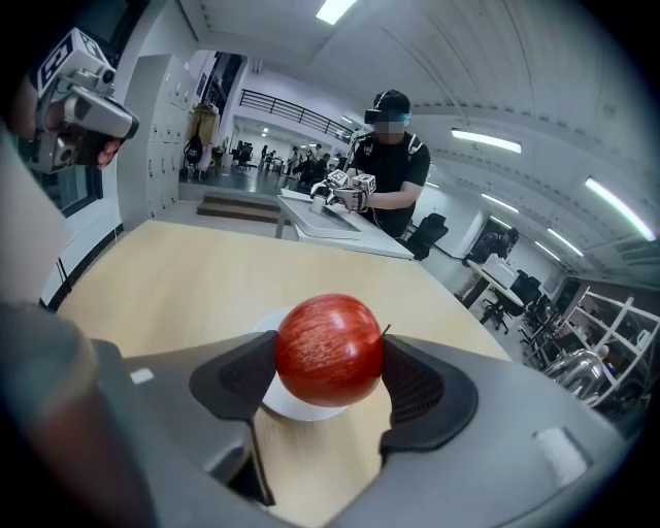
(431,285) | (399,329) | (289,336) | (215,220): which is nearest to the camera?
(289,336)

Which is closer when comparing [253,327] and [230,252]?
[253,327]

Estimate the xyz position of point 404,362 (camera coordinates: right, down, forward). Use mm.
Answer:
(38, 53, 66)

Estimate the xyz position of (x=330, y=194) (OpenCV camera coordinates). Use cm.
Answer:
(0.1, -28.7, 67.8)

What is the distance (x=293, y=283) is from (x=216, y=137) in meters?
3.742

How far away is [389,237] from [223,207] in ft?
7.816

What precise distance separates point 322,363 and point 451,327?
0.433 meters

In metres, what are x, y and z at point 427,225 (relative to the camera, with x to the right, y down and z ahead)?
(1.572, -0.520, 2.257)

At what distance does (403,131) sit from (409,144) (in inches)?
3.26

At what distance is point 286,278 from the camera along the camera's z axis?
11.88 inches

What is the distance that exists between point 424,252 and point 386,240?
175.6cm

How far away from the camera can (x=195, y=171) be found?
2.128 meters

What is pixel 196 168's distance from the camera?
2.102 meters

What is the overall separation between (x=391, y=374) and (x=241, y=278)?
273 mm

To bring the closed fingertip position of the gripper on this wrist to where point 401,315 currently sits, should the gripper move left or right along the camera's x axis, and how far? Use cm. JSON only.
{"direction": "right", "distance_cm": 16.5}

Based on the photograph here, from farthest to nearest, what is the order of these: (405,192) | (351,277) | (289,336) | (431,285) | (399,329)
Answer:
(405,192) → (431,285) → (351,277) → (399,329) → (289,336)

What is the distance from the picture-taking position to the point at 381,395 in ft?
0.516

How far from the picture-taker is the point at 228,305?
0.675 ft

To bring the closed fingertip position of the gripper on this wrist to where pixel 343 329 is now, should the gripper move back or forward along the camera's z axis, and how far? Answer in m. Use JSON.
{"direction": "back", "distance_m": 0.032}

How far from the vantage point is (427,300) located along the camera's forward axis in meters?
0.406

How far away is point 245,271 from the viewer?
0.279 m

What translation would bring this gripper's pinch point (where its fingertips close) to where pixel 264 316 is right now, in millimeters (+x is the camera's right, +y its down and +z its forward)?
(-92, 35, 109)

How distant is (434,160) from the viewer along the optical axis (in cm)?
356.1

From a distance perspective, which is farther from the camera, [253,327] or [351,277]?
[351,277]

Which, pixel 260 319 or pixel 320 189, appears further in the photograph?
pixel 320 189

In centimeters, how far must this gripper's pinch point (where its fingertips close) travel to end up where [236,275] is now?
22.8

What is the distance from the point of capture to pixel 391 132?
2.217ft
